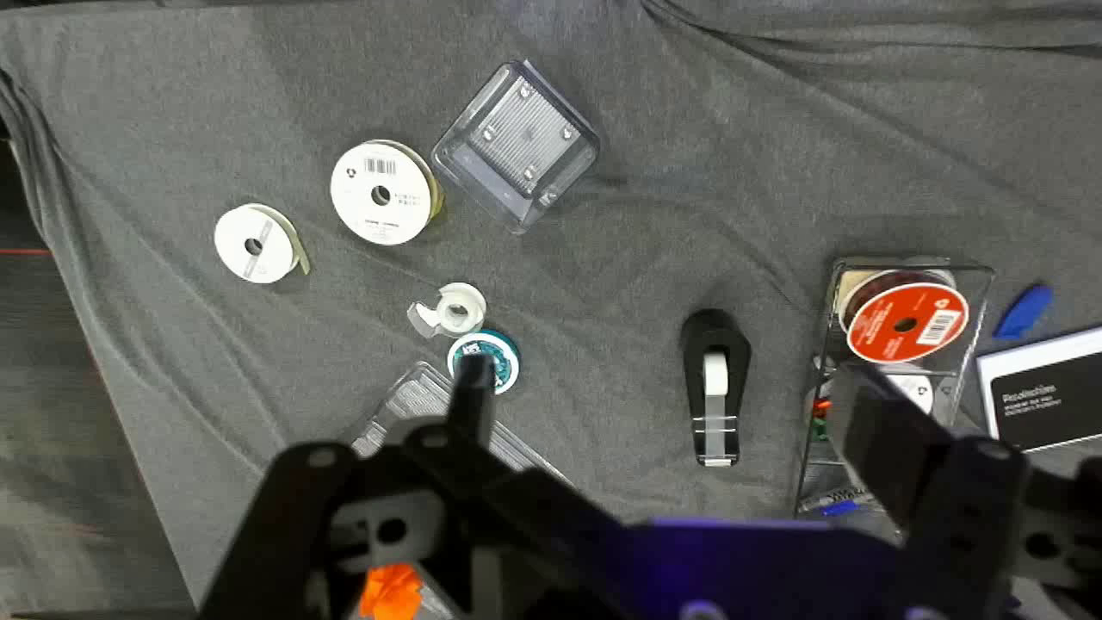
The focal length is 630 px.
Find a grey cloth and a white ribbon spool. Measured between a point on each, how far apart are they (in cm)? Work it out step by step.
Grey cloth: pixel (645, 275), depth ≈ 64.7 cm
White ribbon spool: pixel (362, 193), depth ≈ 62.9 cm
Difference in the image plane ≈ 29.6 cm
Depth difference = 64.7 - 62.9 = 1.8 cm
Straight-line distance = √(difference in the image plane² + depth difference²) = √(29.6² + 1.8²) = 29.7 cm
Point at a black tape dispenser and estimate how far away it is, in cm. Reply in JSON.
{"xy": [715, 396], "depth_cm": 61.3}
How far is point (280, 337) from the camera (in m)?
0.74
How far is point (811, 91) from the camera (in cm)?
54.6
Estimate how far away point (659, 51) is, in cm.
54.7
